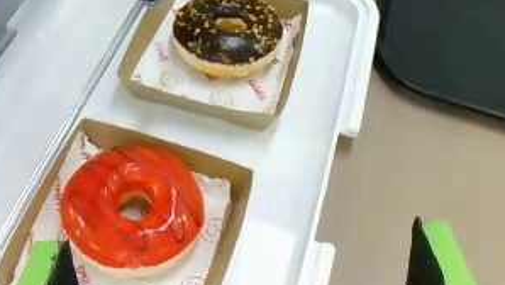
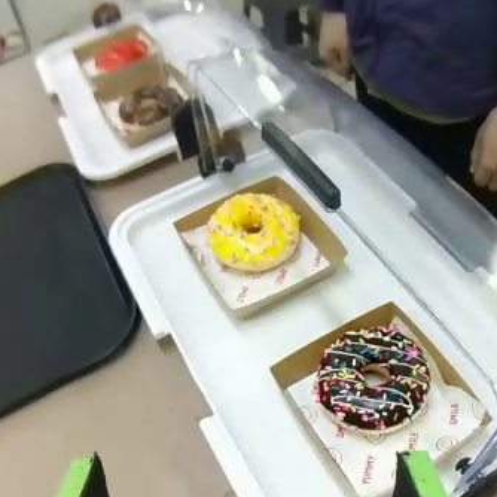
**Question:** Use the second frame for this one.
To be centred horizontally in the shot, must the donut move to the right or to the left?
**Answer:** Left

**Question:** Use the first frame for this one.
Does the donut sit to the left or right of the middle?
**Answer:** Left

